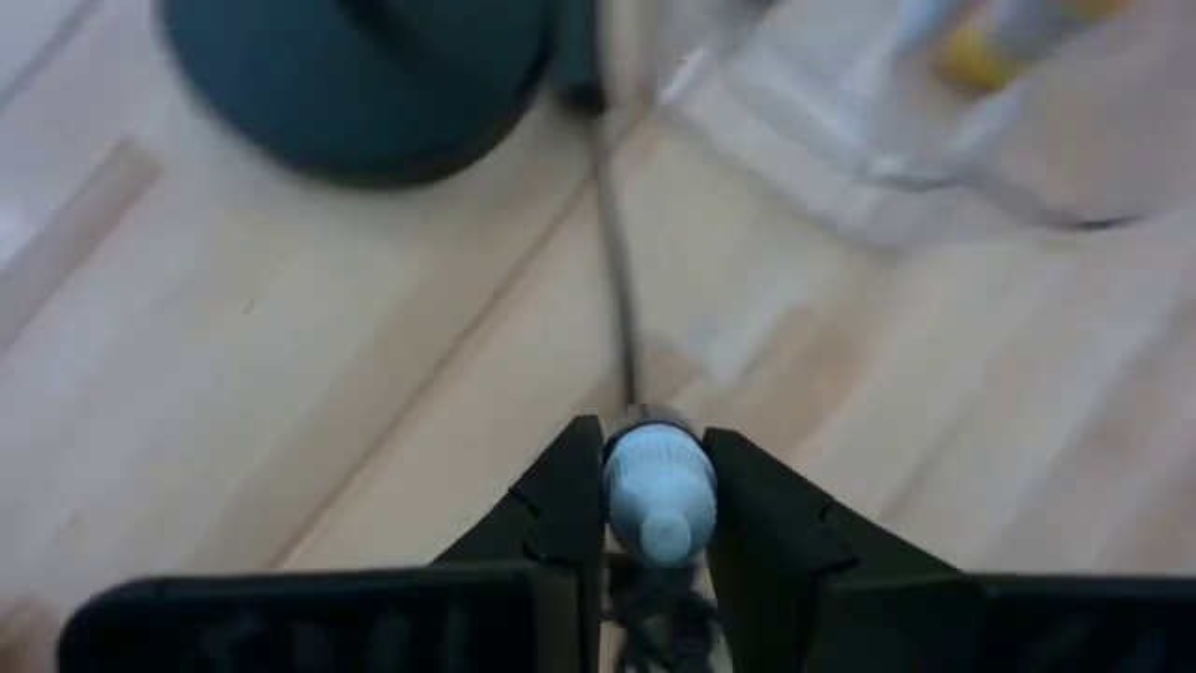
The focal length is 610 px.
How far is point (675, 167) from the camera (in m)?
0.266
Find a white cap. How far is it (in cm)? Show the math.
Position in the image: (658, 475)
Edge pixels: (659, 423), (659, 563)
Size in the image = 563 − 423 = 140 px
Actual size ≈ 2.1 cm
Distance = focal length × actual size ÷ size in the image = 610 × 2.1 ÷ 140 = 9.2 cm
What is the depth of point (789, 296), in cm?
26.6
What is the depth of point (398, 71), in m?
0.241
